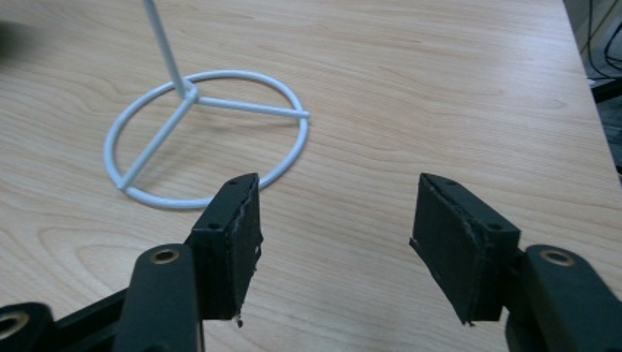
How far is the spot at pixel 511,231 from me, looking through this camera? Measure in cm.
6.8 centimeters.
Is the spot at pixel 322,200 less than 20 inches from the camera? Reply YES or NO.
YES.
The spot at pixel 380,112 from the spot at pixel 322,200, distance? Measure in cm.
8.9 centimeters.
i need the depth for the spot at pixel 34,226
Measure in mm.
172 millimeters.
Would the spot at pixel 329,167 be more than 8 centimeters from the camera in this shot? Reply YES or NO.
YES.
